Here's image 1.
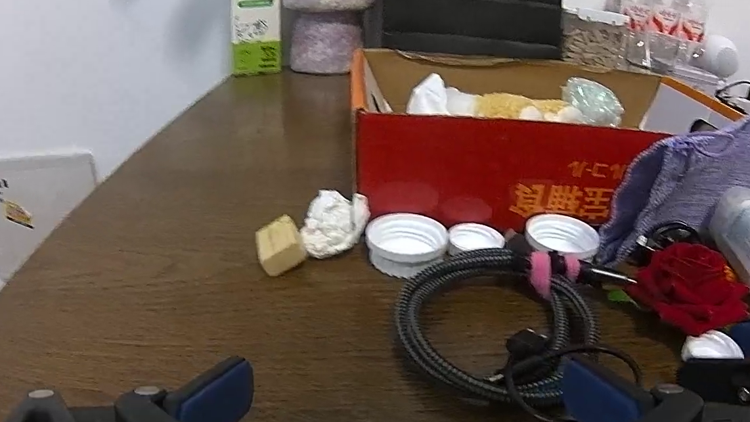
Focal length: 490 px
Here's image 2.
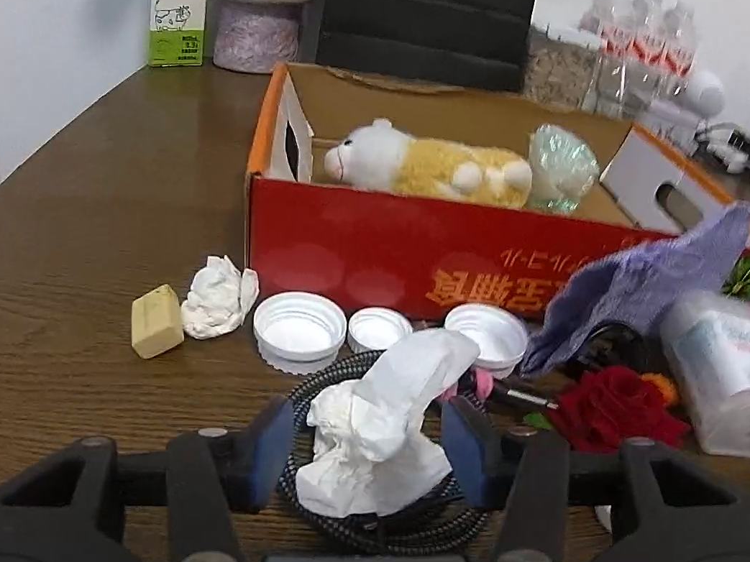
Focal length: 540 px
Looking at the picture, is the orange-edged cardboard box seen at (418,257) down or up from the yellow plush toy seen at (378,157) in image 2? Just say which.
Down
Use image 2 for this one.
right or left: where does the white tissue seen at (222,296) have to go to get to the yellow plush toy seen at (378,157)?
Right
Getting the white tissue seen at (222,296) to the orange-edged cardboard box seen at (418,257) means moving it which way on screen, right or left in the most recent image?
Right
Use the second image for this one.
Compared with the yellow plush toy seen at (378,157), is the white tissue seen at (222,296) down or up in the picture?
Down
